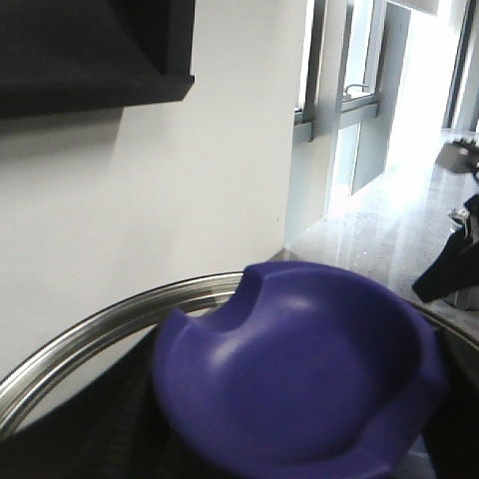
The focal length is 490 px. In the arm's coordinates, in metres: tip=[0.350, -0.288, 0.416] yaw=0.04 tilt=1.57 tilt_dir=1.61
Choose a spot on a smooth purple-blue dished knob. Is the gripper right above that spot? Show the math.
Smooth purple-blue dished knob: pixel (313, 378)
Going straight down, the gripper lands at: (302, 359)
Gap right in the picture ≈ 0.002 m
Gap up in the picture ≈ -0.018 m
Picture right, in the arm's axes = (cos(yaw), sin(yaw)) = (cos(0.04), sin(0.04)) = (0.999, 0.040)
Picture up, in the arm's axes = (-sin(yaw), cos(yaw)) = (-0.040, 0.999)
Move = gap right × picture right + gap up × picture up = 0.002 × (0.999, 0.040) + (-0.018) × (-0.040, 0.999) = (0.003, -0.018) m
New position = tip + move = (0.350, -0.288) + (0.003, -0.018) = (0.353, -0.306) m
Distance to move = √(0.003² + (-0.018)²) = 0.018 m
Lined up (within 0.02 m)? 0.018 < 0.02, so yes
